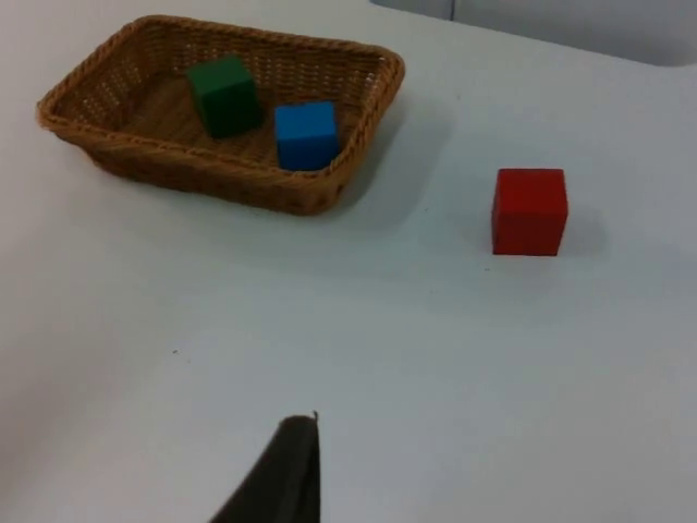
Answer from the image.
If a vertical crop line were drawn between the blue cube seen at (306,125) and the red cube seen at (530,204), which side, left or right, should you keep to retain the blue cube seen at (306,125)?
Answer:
left
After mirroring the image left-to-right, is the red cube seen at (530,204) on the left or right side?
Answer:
left
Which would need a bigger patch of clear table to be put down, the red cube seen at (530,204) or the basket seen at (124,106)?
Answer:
the basket
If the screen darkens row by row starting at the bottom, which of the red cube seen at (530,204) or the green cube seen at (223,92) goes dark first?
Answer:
the red cube
